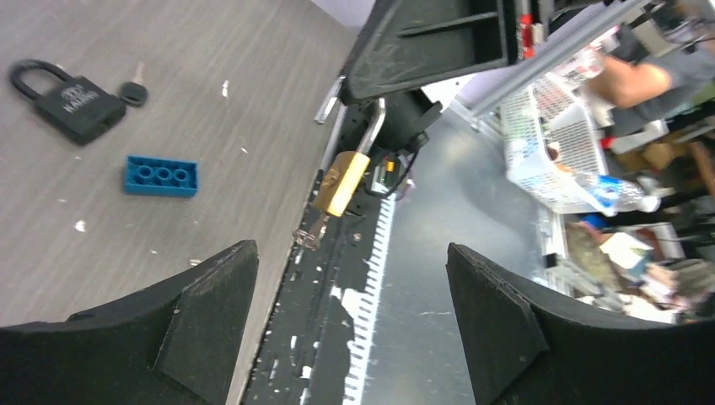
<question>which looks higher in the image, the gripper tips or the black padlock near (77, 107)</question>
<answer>the black padlock near (77, 107)</answer>
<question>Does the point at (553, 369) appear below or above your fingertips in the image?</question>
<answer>below</answer>
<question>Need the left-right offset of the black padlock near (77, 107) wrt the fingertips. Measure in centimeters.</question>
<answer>left by 25.4 cm</answer>
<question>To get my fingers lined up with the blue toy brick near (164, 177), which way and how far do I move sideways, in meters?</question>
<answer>left by 0.191 m</answer>
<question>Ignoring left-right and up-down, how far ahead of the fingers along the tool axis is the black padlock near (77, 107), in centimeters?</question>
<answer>20.0 cm</answer>
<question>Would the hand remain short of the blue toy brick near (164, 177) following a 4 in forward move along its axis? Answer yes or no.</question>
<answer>yes</answer>
